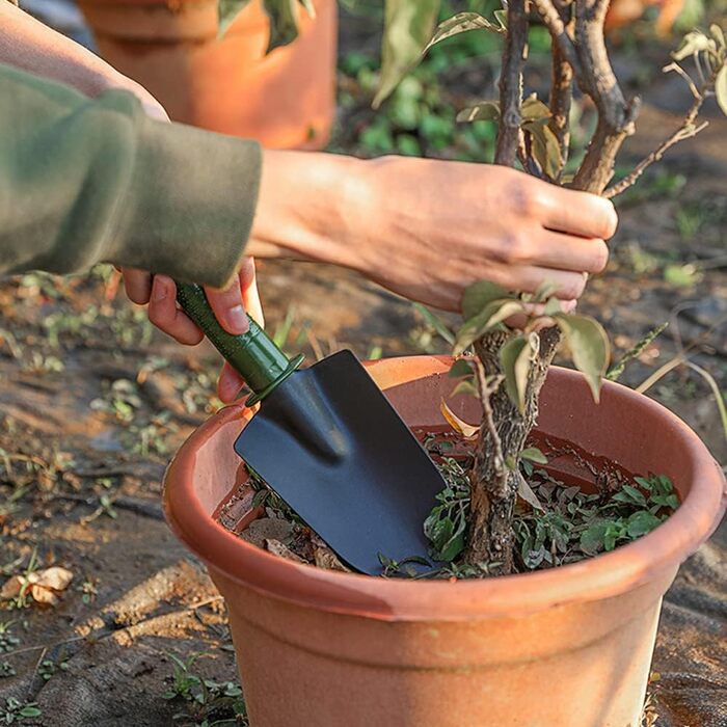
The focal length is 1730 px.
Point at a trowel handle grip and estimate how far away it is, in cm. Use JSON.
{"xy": [240, 347], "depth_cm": 91.5}
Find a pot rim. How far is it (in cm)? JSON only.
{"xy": [450, 593], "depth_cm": 77.1}
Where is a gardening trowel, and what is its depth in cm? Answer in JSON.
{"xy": [328, 446], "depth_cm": 92.6}
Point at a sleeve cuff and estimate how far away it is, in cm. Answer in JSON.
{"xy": [189, 204], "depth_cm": 75.2}
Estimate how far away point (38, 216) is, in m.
0.738
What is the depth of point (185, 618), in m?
1.128
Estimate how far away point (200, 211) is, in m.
0.754
